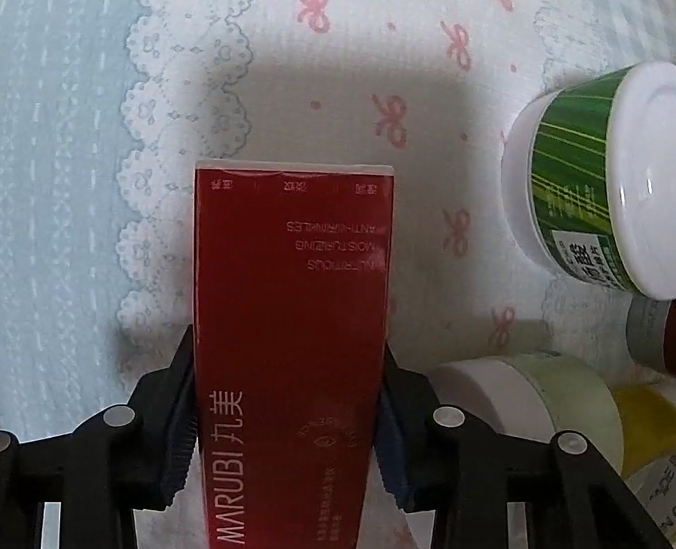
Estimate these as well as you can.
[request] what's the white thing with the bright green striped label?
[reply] it's a round plastic tub with a white lid.
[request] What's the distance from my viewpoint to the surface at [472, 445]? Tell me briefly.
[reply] 7.2 centimeters from the camera.
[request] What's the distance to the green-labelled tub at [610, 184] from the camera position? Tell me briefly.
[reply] About 9.3 centimeters from the camera.
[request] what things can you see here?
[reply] there's a red marubi box held in a black gripper, some round tubs and other containers, and a patterned cloth with lace and pink bows.
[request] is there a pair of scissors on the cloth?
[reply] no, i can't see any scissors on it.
